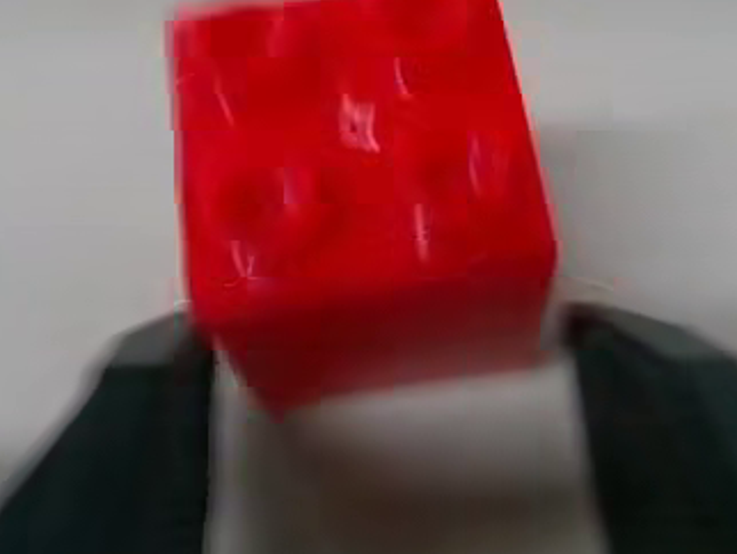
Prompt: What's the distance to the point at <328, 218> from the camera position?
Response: 8.2 centimeters

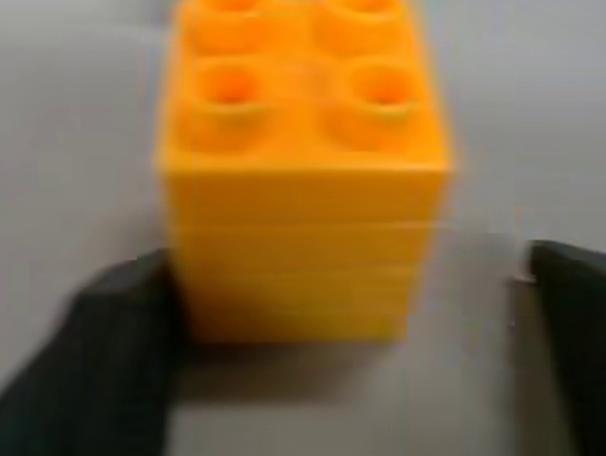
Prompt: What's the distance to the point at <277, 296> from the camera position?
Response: 8.7 centimeters

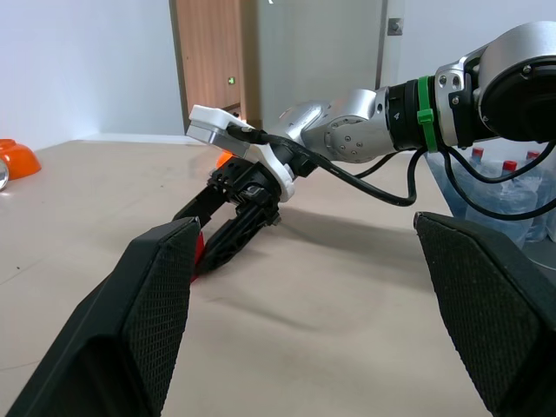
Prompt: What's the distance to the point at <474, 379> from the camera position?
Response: 7.5 centimeters

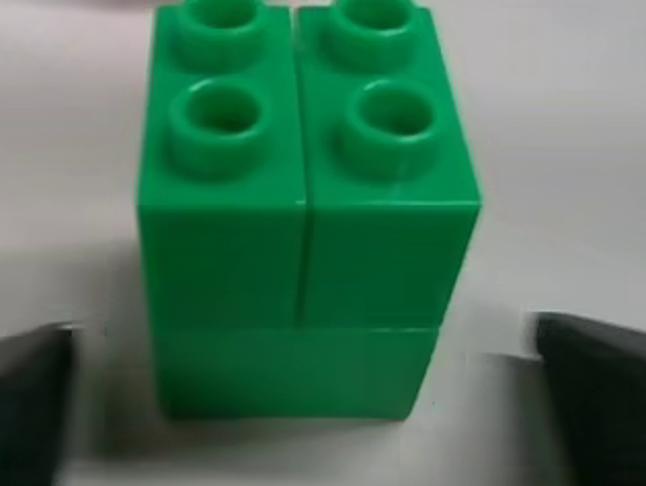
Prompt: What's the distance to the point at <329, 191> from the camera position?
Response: 7.6 centimeters

